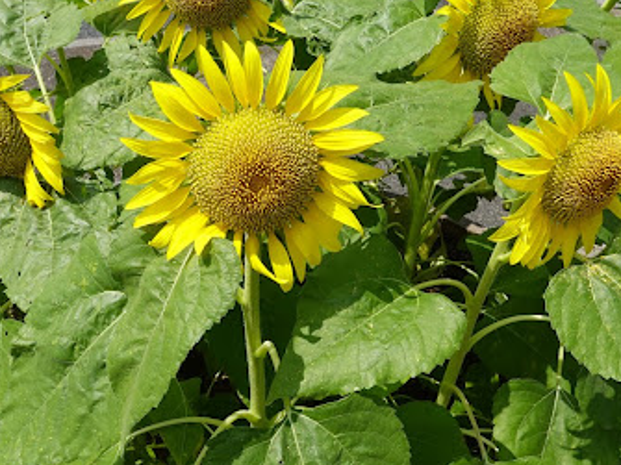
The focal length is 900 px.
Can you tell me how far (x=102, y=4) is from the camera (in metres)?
1.82

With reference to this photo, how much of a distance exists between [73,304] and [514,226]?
72 centimetres

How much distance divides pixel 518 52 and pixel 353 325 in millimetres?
602

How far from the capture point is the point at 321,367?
54.4 inches

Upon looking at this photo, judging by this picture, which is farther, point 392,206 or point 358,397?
point 392,206

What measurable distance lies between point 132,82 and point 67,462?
2.28ft

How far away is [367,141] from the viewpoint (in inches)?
49.7

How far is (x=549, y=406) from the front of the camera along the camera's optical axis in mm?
1665

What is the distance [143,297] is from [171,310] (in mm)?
67

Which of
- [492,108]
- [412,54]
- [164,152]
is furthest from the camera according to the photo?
[492,108]

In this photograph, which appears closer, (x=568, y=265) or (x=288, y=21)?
(x=568, y=265)

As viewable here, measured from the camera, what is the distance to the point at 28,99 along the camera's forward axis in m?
1.50

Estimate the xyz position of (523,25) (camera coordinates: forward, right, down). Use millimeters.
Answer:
(1792, 428, -417)

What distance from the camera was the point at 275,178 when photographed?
128 cm

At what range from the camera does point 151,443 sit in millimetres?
2019

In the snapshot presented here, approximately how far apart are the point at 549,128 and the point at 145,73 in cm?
79

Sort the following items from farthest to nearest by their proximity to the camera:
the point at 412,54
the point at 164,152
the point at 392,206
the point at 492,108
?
the point at 392,206
the point at 492,108
the point at 412,54
the point at 164,152

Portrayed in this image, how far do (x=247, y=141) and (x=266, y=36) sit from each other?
63 centimetres

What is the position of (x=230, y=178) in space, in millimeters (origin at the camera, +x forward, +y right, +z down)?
(1270, -114, -77)

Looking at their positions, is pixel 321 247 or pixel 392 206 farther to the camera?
pixel 392 206

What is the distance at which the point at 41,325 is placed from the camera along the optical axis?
1.47 m

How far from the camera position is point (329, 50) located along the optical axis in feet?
6.55

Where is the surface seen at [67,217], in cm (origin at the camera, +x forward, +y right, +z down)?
(159, -43, -3)
